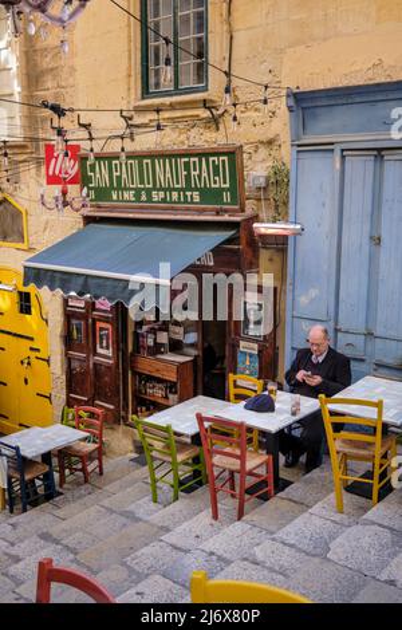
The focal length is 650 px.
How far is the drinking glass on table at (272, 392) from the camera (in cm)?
690.2
